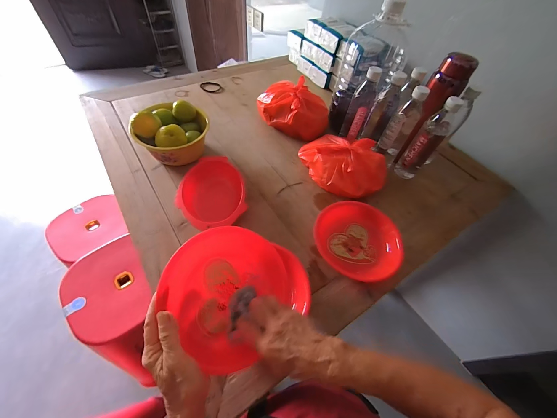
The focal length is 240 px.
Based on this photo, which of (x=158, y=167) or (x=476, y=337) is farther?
(x=476, y=337)

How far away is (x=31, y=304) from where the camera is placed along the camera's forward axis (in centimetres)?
112.5

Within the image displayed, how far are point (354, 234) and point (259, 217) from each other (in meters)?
0.228

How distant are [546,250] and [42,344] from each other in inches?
74.04

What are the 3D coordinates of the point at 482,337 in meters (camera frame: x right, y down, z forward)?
(0.883, 0.557, 1.029)

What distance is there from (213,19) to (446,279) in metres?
2.182

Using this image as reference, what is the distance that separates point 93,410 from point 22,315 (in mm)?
545

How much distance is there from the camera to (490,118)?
83.5cm

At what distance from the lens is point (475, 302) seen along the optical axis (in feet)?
3.267

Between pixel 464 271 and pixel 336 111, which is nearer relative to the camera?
pixel 336 111

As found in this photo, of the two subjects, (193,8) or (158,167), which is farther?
(193,8)

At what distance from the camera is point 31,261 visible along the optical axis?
4.174 ft

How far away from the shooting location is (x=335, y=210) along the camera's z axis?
52.3cm

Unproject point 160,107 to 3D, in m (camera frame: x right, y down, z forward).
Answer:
(-0.303, -0.262, 0.612)

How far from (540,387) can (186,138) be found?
1584mm

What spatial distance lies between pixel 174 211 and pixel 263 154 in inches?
11.41

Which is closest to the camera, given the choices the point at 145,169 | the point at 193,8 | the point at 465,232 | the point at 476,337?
the point at 145,169

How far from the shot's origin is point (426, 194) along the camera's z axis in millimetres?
647

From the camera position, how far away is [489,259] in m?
0.878

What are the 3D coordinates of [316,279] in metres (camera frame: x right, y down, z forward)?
(0.079, 0.147, 0.498)

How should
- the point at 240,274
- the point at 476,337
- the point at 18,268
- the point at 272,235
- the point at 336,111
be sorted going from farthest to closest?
the point at 18,268, the point at 476,337, the point at 336,111, the point at 272,235, the point at 240,274

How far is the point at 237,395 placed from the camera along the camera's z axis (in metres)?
0.369

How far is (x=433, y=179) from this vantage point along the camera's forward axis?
25.89 inches
